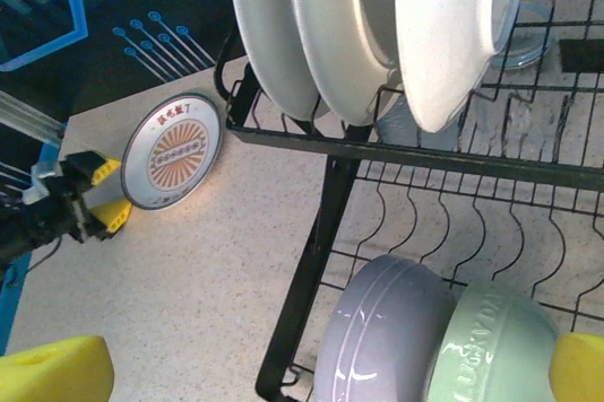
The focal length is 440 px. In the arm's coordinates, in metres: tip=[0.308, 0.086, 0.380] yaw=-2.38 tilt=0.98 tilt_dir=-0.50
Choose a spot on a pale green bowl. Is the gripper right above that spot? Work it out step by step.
Pale green bowl: pixel (491, 369)
Going straight down, the gripper lands at: (474, 386)
Error right in the picture ≈ 0.010 m
Error up in the picture ≈ 0.009 m
Picture right, in the arm's axes = (cos(yaw), sin(yaw)) = (cos(-2.38), sin(-2.38)) = (-0.724, -0.690)
Picture up, in the arm's axes = (-sin(yaw), cos(yaw)) = (0.690, -0.724)
Move = error right × picture right + error up × picture up = 0.010 × (-0.724, -0.690) + 0.009 × (0.690, -0.724) = (-0.001, -0.013) m
Target = tip + move = (0.308, 0.086) + (-0.001, -0.013) = (0.307, 0.073) m
Distance to move = √((-0.001)² + (-0.013)²) = 0.013 m
Lined up (within 0.02 m)? 0.013 < 0.02, so yes
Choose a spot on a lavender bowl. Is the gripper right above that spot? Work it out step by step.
Lavender bowl: pixel (384, 364)
Going straight down, the gripper lands at: (474, 386)
Error right in the picture ≈ -0.058 m
Error up in the picture ≈ 0.016 m
Picture right, in the arm's axes = (cos(yaw), sin(yaw)) = (cos(-2.38), sin(-2.38)) = (-0.724, -0.690)
Picture up, in the arm's axes = (-sin(yaw), cos(yaw)) = (0.690, -0.724)
Move = error right × picture right + error up × picture up = -0.058 × (-0.724, -0.690) + 0.016 × (0.690, -0.724) = (0.053, 0.028) m
Target = tip + move = (0.308, 0.086) + (0.053, 0.028) = (0.361, 0.114) m
Distance to move = √(0.053² + 0.028²) = 0.060 m
Lined up (within 0.02 m)? 0.060 ≥ 0.02, so no
